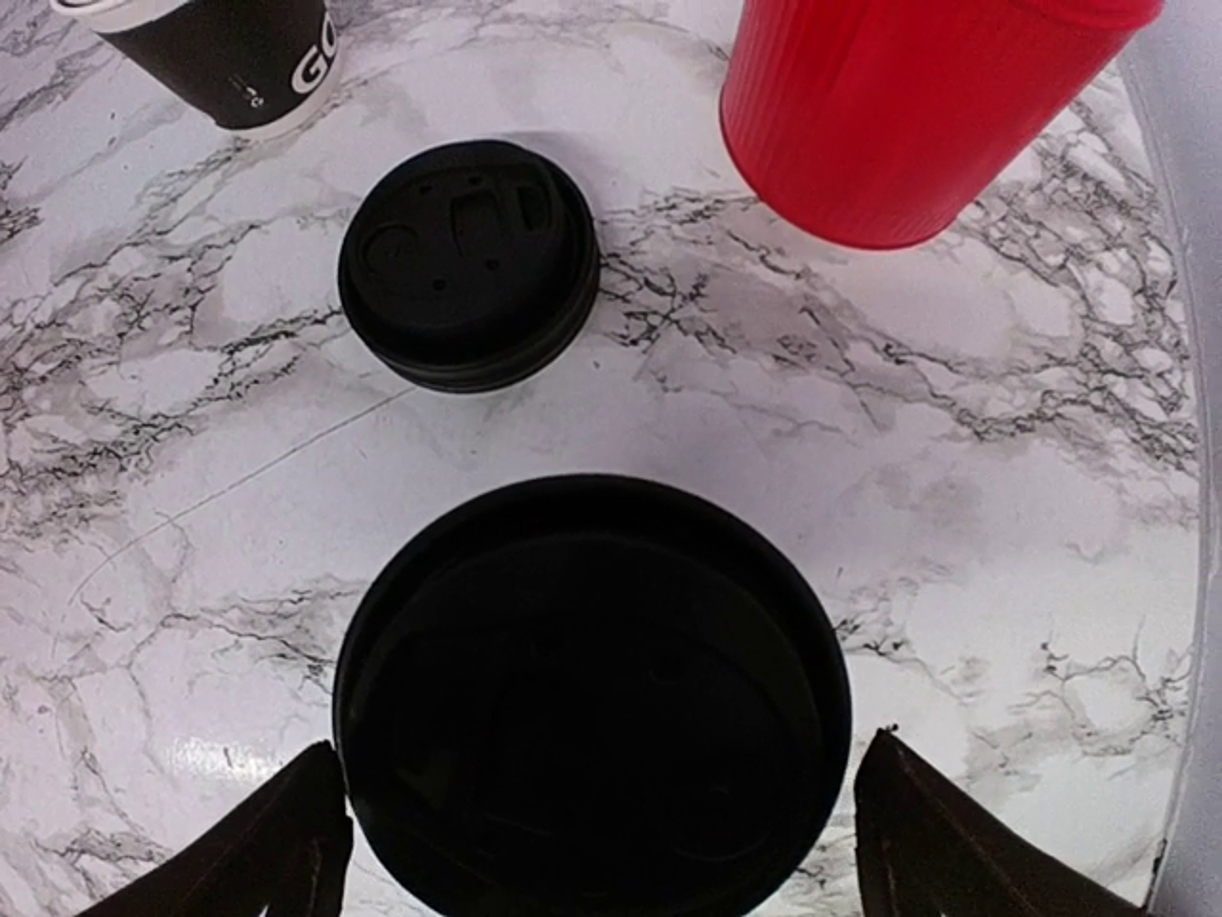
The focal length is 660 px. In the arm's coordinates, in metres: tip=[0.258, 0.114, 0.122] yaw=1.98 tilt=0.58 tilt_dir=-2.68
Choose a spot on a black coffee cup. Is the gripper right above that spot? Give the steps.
Black coffee cup: pixel (592, 700)
Where the gripper would land: (602, 786)
Error right in the image ≈ -0.001 m
Error up in the image ≈ 0.016 m
Image right, in the arm's axes = (cos(yaw), sin(yaw)) = (cos(1.98), sin(1.98)) = (-0.398, 0.917)
Image up, in the arm's axes = (-sin(yaw), cos(yaw)) = (-0.917, -0.398)
Move = error right × image right + error up × image up = -0.001 × (-0.398, 0.917) + 0.016 × (-0.917, -0.398) = (-0.014, -0.007) m
New position = tip + move = (0.258, 0.114) + (-0.014, -0.007) = (0.244, 0.107) m
Length of the move = √((-0.014)² + (-0.007)²) = 0.016 m
Lined up (within 0.02 m)? 0.016 < 0.02, so yes
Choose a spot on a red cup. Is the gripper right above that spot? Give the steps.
Red cup: pixel (917, 106)
Where the gripper would land: (602, 786)
Error right in the image ≈ 0.080 m
Error up in the image ≈ 0.141 m
Image right, in the arm's axes = (cos(yaw), sin(yaw)) = (cos(1.98), sin(1.98)) = (-0.398, 0.917)
Image up, in the arm's axes = (-sin(yaw), cos(yaw)) = (-0.917, -0.398)
Move = error right × image right + error up × image up = 0.080 × (-0.398, 0.917) + 0.141 × (-0.917, -0.398) = (-0.161, 0.017) m
New position = tip + move = (0.258, 0.114) + (-0.161, 0.017) = (0.097, 0.131) m
Length of the move = √((-0.161)² + 0.017²) = 0.162 m
Lined up (within 0.02 m)? 0.162 ≥ 0.02, so no
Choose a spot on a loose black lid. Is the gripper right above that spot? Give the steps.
Loose black lid: pixel (468, 264)
Where the gripper would land: (602, 786)
Error right in the image ≈ -0.041 m
Error up in the image ≈ 0.121 m
Image right, in the arm's axes = (cos(yaw), sin(yaw)) = (cos(1.98), sin(1.98)) = (-0.398, 0.917)
Image up, in the arm's axes = (-sin(yaw), cos(yaw)) = (-0.917, -0.398)
Move = error right × image right + error up × image up = -0.041 × (-0.398, 0.917) + 0.121 × (-0.917, -0.398) = (-0.095, -0.086) m
New position = tip + move = (0.258, 0.114) + (-0.095, -0.086) = (0.163, 0.028) m
Length of the move = √((-0.095)² + (-0.086)²) = 0.128 m
Lined up (within 0.02 m)? 0.128 ≥ 0.02, so no
